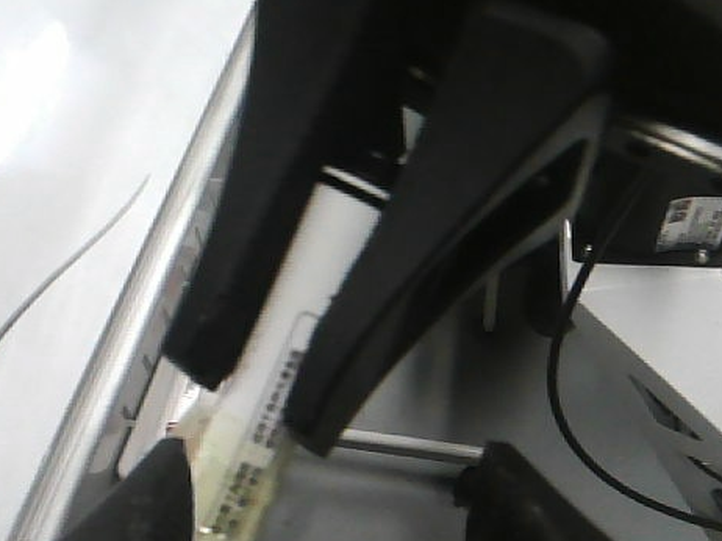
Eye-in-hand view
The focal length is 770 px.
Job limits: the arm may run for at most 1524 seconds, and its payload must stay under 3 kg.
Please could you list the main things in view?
Gripper fingers, printed cylinder, metal rail, cable, label
please estimate depth for the marker seen at column 241, row 455
10.9 cm
Straight-line distance, point column 283, row 193 to the marker seen at column 241, row 455?
3.8 cm
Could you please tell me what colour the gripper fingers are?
Black
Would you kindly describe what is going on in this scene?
A robotic gripper is holding a slender, pale cylindrical object with printed text along its side. Behind it are a metal rail, a pale surface and some grey structure, with a thin cable curving on the right. The picture is somewhat blurry.
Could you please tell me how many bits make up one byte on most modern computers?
Eight bits
How far back is point column 97, row 432 relative to point column 146, row 496, as seen by the camera?
25.8 cm
i need the depth for point column 546, row 64
10.3 cm
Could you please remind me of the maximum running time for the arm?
1524 seconds
